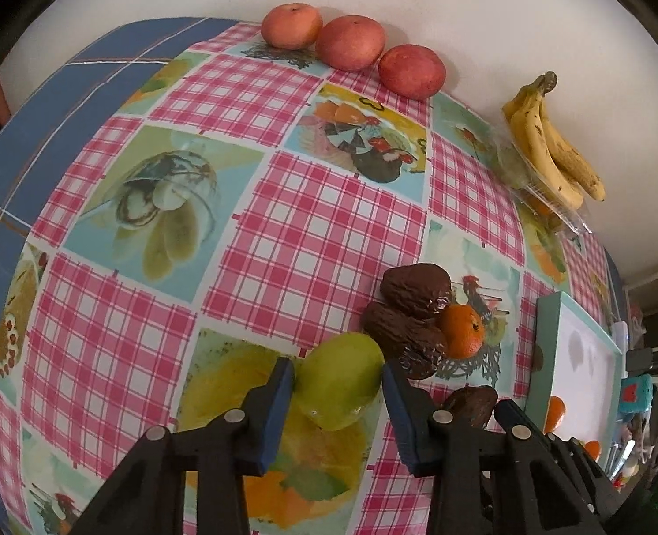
the tangerine seen at (462, 331) ↔ the teal-rimmed tray seen at (546, 344) distance: 12.0 cm.
proximity winner the green mango seen at (339, 379) vs the tangerine seen at (462, 331): The green mango.
the teal-rimmed tray seen at (546, 344) distance from viewpoint: 17.7 cm.
closer: the checked tablecloth seen at (286, 247) or the surface at (502, 167): The checked tablecloth seen at (286, 247).
depth excess of the surface at (165, 131) over the surface at (319, 412): 5.7 cm.
real distance the surface at (319, 412) to the green mango seen at (339, 379): 1.8 cm.
distance camera to the surface at (222, 200): 16.0 cm.
the surface at (310, 118) camera range: 20.0 cm.
